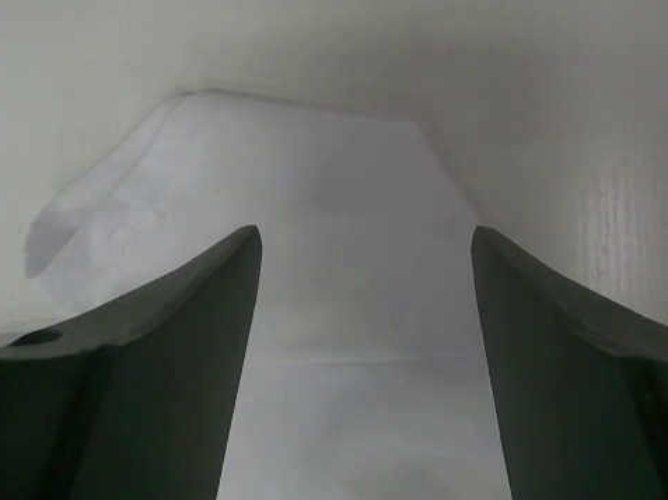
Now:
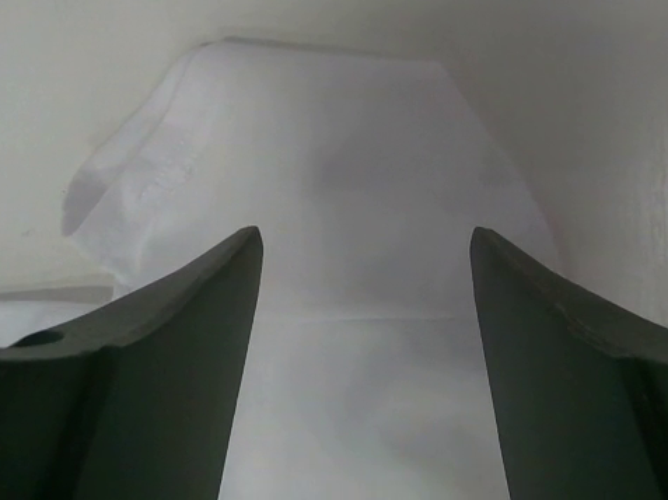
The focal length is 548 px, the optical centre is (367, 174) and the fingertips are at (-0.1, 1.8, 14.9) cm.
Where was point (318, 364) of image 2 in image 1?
[287, 407]
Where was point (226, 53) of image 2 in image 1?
[208, 103]
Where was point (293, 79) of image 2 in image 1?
[273, 130]
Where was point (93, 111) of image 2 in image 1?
[63, 152]
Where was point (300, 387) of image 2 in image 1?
[268, 430]
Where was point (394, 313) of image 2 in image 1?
[361, 356]
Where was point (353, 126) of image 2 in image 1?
[330, 177]
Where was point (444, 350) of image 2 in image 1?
[410, 392]
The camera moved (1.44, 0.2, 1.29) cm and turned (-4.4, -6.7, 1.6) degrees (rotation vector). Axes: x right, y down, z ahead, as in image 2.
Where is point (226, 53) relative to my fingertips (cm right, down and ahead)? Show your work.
Same point in image 1: (208, 103)
Lens distortion: small
With the camera's turn undone = (208, 103) rotated by (4.4, 6.7, -1.6) degrees = (272, 66)
Parallax in x = 272 - 226 = 46 px
Pixels from centre = 272 - 367 = -95 px
Depth = (focal length * move right - pixels from centre * move ahead) / parallax = (548 * 1.44 - (-95) * 1.29) / 46 = (789.12 - (-122.55)) / 46 = 911.67 / 46 = 19.8 cm
Right of the camera = (x - centre x) * depth / focal length = (226 - 367) * 19.8 / 548 = -5.1 cm
Down from the camera = (y - centre y) * depth / focal length = (53 - 174) * 19.8 / 548 = -4.4 cm
Offset = (right, down, depth) - fingertips = (-5.1, -4.4, 19.8) - (-0.1, 1.8, 14.9) = (-5.0, -6.2, 4.9) cm
Between the fingers? no
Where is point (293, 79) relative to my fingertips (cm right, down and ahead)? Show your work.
Same point in image 1: (273, 130)
Lens distortion: small
With the camera's turn undone = (273, 130) rotated by (4.4, 6.7, -1.6) degrees = (336, 90)
Parallax in x = 336 - 293 = 43 px
Pixels from centre = 336 - 367 = -31 px
Depth = (focal length * move right - pixels from centre * move ahead) / parallax = (548 * 1.44 - (-31) * 1.29) / 43 = (789.12 - (-39.99)) / 43 = 829.11 / 43 = 19.3 cm
Right of the camera = (x - centre x) * depth / focal length = (293 - 367) * 19.3 / 548 = -2.6 cm
Down from the camera = (y - centre y) * depth / focal length = (79 - 174) * 19.3 / 548 = -3.3 cm
Offset = (right, down, depth) - fingertips = (-2.6, -3.3, 19.3) - (-0.1, 1.8, 14.9) = (-2.5, -5.1, 4.4) cm
Between the fingers? no
